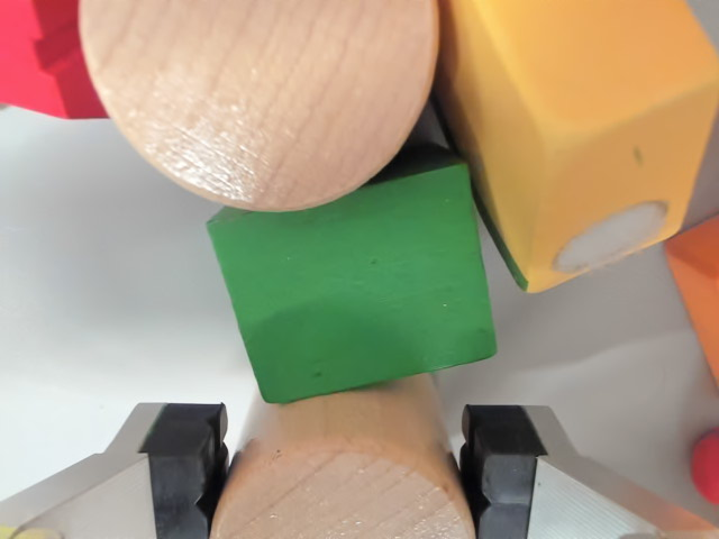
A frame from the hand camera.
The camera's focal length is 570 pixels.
Input: Farther one, point 383,60 or point 92,237? Return JSON.
Output: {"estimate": "point 92,237"}
Input: What's the camera's distance to point 482,501? Measure in metres. No need to be exact. Return JSON.
Output: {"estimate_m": 0.09}
Input: What distance is point 389,439 from the camera at? Measure in metres. No need to be exact. Return JSON.
Output: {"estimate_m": 0.09}
Input: the camera and point 67,246 more than 0.067 m apart? Return JSON.
Output: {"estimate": true}
Input: closer one? point 433,145 / point 299,152
Return JSON.
Output: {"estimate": "point 299,152"}
